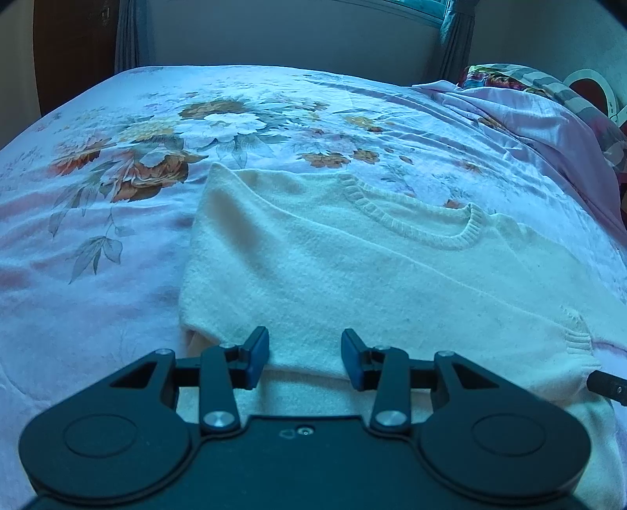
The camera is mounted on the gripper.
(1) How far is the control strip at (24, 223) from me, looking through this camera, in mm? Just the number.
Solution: not visible
(2) What's the depth of the cream sweater at (353, 275) in this frame, in mm? Just the number.
Solution: 202
(3) Which one is more distant from the lens: the point at (74, 353) or the point at (374, 42)?
Solution: point at (374, 42)
(4) Point to the floral bedsheet.
Solution: (118, 196)
